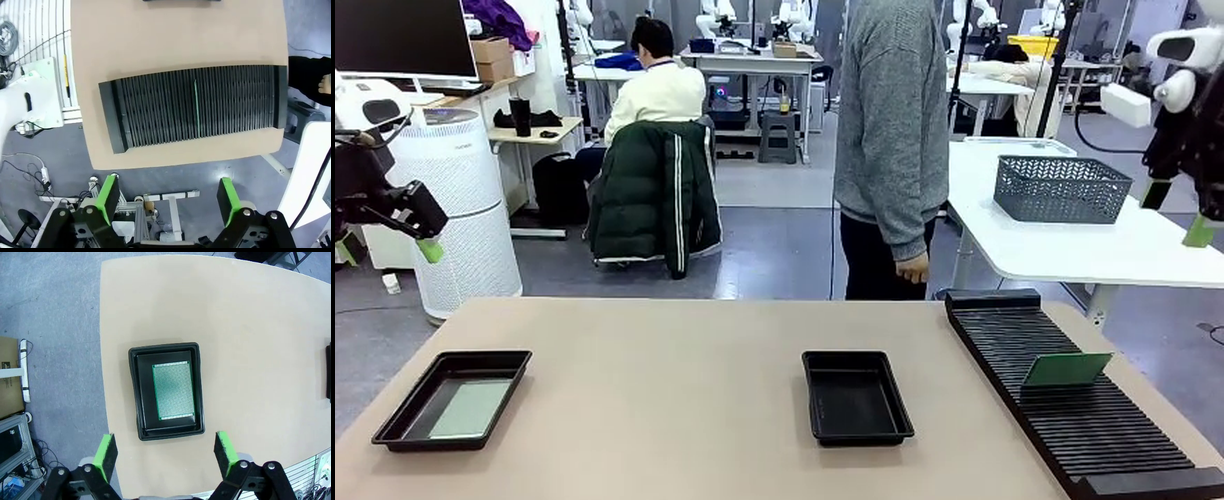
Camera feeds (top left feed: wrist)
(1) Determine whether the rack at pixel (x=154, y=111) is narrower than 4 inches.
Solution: no
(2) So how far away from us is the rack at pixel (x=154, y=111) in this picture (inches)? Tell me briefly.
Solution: The estimated depth of the rack at pixel (x=154, y=111) from the camera is 17.4 inches.
